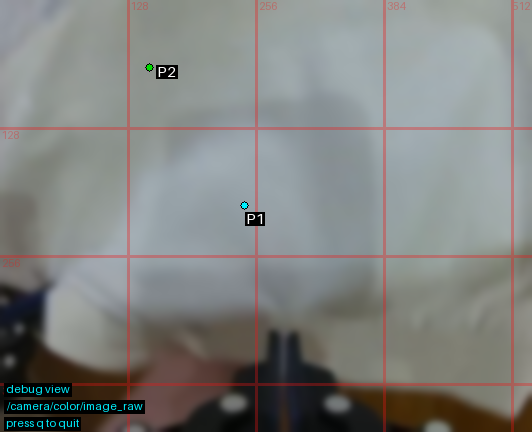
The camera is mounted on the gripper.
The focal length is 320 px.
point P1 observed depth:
0.148 meters
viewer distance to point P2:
0.162 meters
